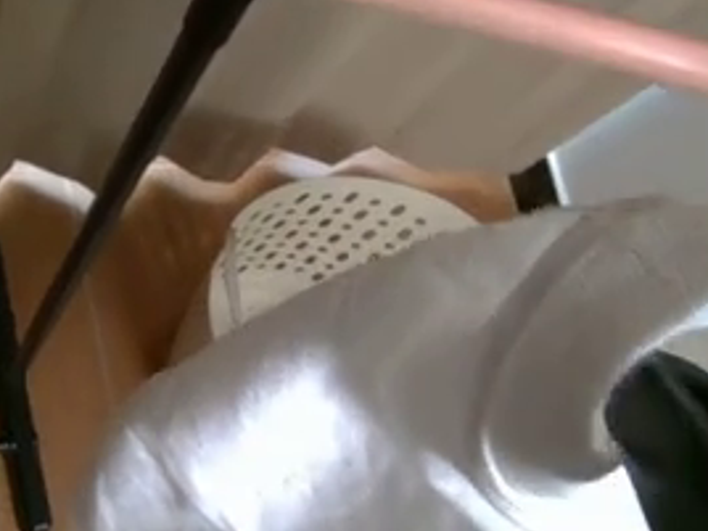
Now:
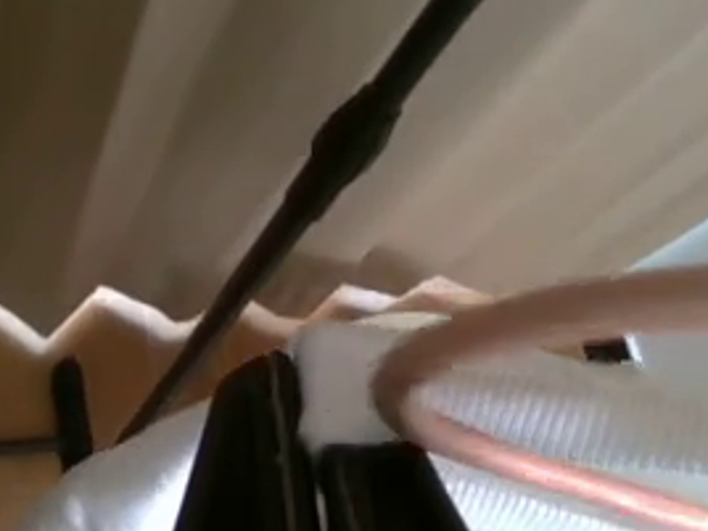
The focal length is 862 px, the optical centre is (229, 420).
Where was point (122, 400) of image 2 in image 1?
[38, 277]
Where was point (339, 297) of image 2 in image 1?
[268, 162]
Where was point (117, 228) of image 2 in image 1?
[27, 95]
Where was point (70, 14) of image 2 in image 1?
out of view
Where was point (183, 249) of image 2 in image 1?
[99, 115]
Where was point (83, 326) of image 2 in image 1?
[1, 204]
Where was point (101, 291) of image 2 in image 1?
[19, 167]
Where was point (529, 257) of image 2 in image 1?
[465, 121]
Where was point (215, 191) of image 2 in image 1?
[128, 49]
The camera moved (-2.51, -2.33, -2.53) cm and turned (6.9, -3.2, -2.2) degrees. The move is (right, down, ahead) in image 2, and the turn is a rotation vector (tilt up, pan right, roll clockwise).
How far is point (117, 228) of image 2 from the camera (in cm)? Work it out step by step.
Same point in image 1: (27, 95)
Lens distortion: small
Without the rotation = (27, 95) rotated by (-6.9, 3.2, 2.2) degrees = (94, 206)
Parallax in x = 94 - 117 = -23 px
Pixels from centre = 94 - 229 = -135 px
Depth = (focal length * move right - pixels from centre * move ahead) / parallax = (862 * (-2.51) - (-135) * (-2.53)) / (-23) = (-2163.62 - 341.55) / (-23) = -2505.17 / (-23) = 108.9 cm
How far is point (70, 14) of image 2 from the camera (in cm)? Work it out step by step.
Same point in image 1: out of view, so can't triangulate
Depth ~ 71.7 cm
